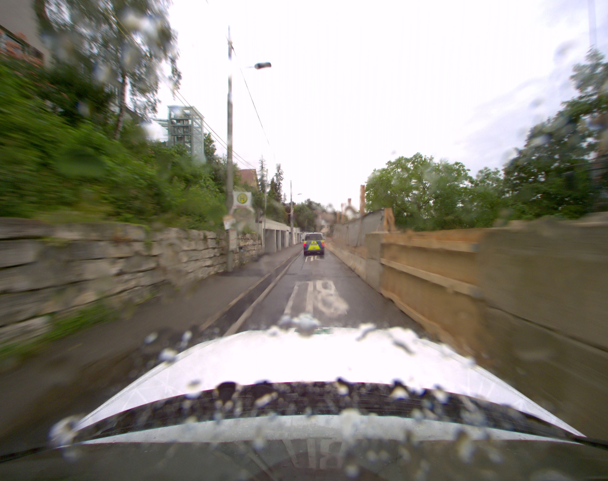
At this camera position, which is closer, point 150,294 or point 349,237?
point 150,294

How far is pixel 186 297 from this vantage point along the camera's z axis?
5.63m

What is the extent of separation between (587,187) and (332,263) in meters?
9.61

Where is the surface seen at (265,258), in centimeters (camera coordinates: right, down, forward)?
(-242, 113, 1512)

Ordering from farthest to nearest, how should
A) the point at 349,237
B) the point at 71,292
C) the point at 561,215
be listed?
the point at 349,237 > the point at 71,292 > the point at 561,215

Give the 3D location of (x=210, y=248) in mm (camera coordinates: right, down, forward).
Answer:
(-3515, 310, 9082)

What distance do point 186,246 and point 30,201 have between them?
12.1 ft

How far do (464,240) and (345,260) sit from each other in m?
10.5

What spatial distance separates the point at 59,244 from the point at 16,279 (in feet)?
2.35

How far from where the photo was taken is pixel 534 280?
1.88 metres

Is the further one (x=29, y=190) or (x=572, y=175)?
(x=572, y=175)

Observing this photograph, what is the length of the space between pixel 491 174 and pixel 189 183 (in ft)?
99.4

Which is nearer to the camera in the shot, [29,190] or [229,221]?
[29,190]

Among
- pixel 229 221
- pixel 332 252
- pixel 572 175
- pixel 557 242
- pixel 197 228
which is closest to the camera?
pixel 557 242

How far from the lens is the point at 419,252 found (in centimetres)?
418

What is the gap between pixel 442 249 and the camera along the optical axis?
3.44 metres

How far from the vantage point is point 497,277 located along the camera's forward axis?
228 centimetres

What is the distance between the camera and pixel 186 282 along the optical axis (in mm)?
6995

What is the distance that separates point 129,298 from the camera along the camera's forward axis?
491cm

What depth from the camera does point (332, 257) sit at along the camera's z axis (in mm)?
15945

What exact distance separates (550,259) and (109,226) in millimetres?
6392

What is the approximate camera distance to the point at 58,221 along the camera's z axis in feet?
13.4

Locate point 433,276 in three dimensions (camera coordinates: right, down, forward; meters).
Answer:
(1.95, 0.53, 3.52)
